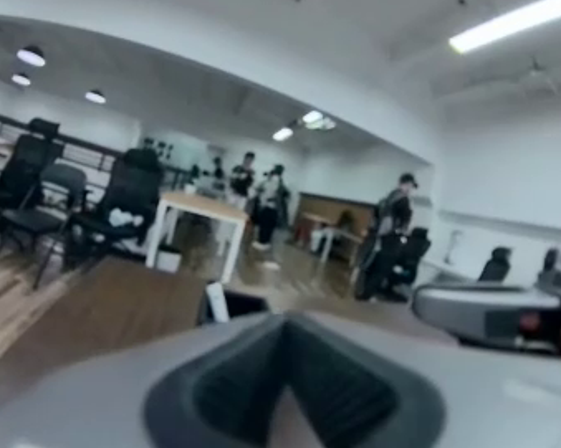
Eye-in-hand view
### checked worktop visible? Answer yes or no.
No.

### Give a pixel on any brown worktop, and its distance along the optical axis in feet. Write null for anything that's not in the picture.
(110,324), 1 foot

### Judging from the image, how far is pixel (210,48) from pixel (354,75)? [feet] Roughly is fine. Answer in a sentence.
The distance from pixel (210,48) to pixel (354,75) is 6 feet.

